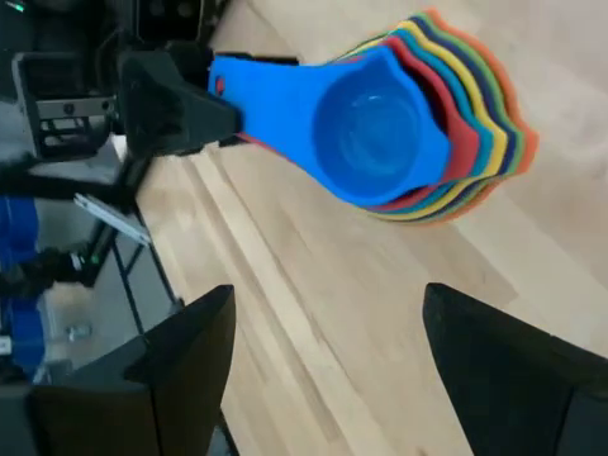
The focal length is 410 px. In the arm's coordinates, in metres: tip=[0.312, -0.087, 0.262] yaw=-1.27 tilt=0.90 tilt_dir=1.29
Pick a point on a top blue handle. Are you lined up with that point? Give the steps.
Top blue handle: pixel (248, 99)
Going straight down, the gripper lands at: (576, 279)
Error right in the picture ≈ -0.083 m
Error up in the picture ≈ 0.091 m
Picture right, in the arm's axes = (cos(yaw), sin(yaw)) = (cos(-1.27), sin(-1.27)) = (0.296, -0.955)
Picture up, in the arm's axes = (-sin(yaw), cos(yaw)) = (0.955, 0.296)
Move = error right × picture right + error up × picture up = -0.083 × (0.296, -0.955) + 0.091 × (0.955, 0.296) = (0.062, 0.106) m
Target = tip + move = (0.312, -0.087) + (0.062, 0.106) = (0.374, 0.019) m
Distance to move = √(0.062² + 0.106²) = 0.123 m
Lined up (within 0.02 m)? 0.123 ≥ 0.02, so no
